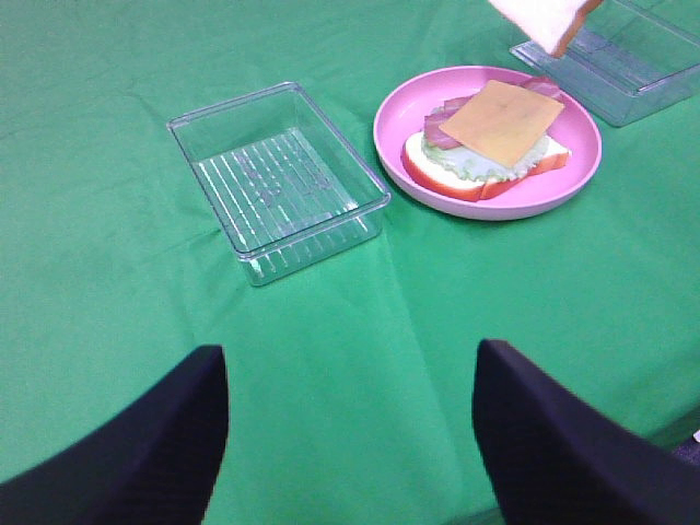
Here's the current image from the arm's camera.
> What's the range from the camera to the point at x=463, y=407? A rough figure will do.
About 368 mm.
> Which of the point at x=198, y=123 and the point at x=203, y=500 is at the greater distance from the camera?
The point at x=198, y=123.
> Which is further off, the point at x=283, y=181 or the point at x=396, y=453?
The point at x=283, y=181.
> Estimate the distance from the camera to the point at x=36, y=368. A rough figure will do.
About 395 mm.
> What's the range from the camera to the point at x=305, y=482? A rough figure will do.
About 339 mm.
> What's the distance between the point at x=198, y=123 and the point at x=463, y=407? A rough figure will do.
About 349 mm.
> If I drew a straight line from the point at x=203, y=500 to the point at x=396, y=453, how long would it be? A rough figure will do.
About 268 mm.
